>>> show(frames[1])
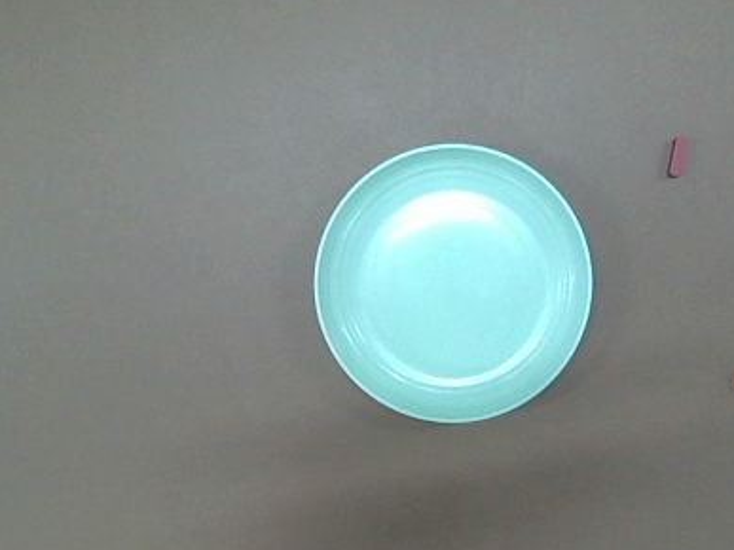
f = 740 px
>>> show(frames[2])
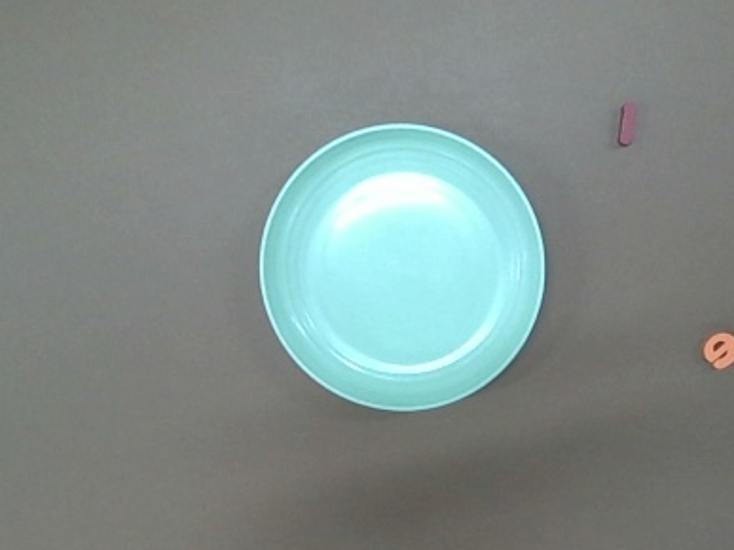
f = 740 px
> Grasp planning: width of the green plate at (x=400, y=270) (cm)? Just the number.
19.7
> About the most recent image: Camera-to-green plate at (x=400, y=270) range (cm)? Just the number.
52.5
